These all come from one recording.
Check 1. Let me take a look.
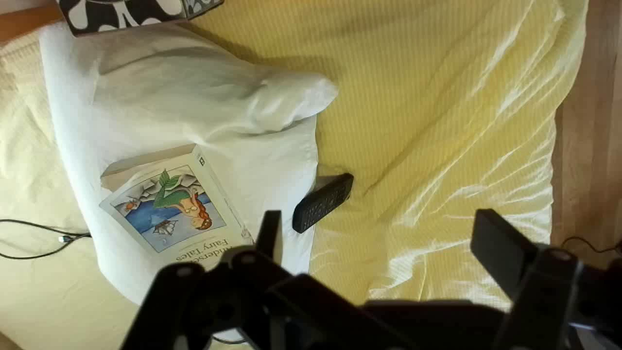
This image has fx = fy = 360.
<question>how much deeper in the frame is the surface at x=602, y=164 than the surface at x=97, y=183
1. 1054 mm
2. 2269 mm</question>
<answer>1</answer>
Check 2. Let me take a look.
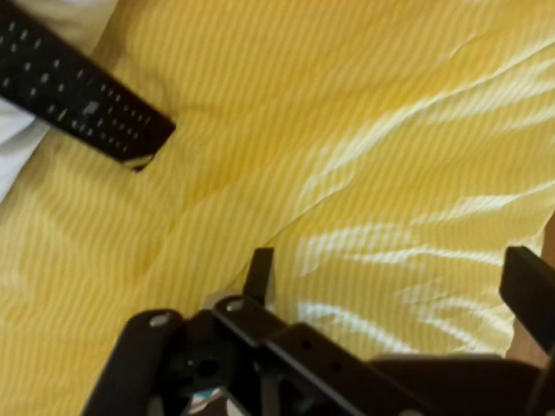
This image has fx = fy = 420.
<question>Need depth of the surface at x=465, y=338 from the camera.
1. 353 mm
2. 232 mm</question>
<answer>1</answer>
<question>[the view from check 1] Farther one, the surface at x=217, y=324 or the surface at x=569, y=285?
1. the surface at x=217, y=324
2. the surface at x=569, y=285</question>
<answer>1</answer>
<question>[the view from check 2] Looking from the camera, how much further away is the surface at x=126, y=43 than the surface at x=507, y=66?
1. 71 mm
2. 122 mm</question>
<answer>1</answer>
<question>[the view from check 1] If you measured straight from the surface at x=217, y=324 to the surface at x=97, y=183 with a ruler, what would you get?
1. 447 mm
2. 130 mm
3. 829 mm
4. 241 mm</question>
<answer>1</answer>
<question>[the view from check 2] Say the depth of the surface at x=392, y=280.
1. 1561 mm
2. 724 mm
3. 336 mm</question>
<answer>3</answer>
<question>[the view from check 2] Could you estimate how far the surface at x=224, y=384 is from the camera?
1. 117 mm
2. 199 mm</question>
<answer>1</answer>
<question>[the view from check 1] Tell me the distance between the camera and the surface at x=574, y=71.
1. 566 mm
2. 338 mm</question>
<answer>1</answer>
